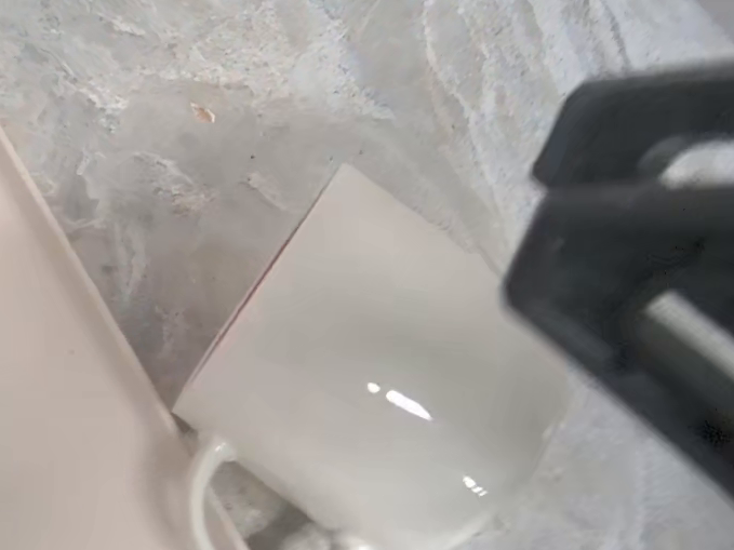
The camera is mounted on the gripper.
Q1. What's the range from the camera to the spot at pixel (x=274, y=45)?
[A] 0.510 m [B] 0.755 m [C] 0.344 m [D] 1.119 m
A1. [C]

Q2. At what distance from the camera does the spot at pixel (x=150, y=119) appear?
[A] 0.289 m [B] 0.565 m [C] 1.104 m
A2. [A]

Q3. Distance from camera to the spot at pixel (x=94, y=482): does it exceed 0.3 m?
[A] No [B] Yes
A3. [A]

